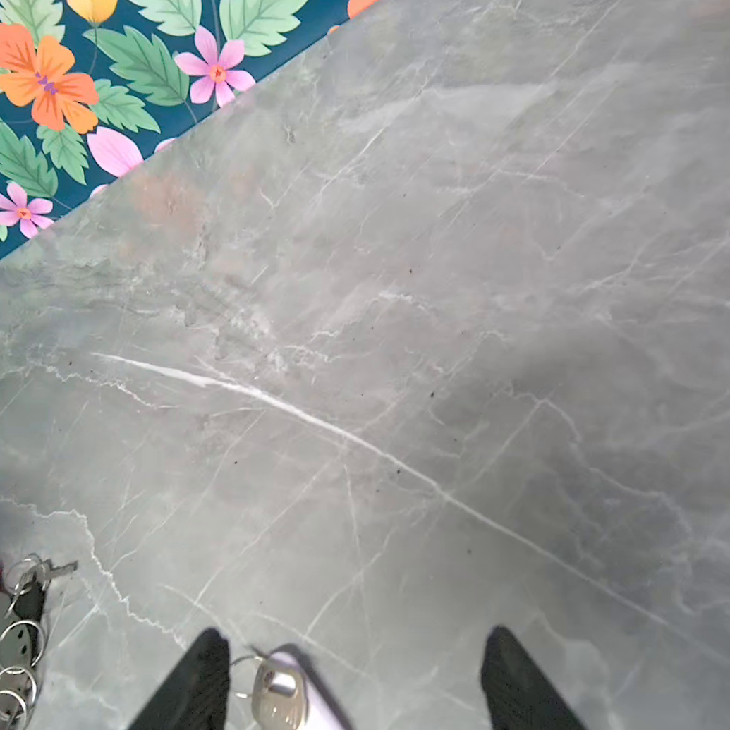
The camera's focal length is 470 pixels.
left/right + up/down from the tool axis to the key at (278, 683)
A: left: 0.03 metres, up: 0.09 metres B: right: 0.03 metres, down: 0.09 metres C: right: 0.03 metres, up: 0.09 metres D: left: 0.03 metres, down: 0.09 metres
D
How much approach distance remains between the fingertips and the key at (278, 683)?
A: 0.03 metres B: 0.11 metres C: 0.05 metres D: 0.07 metres
C
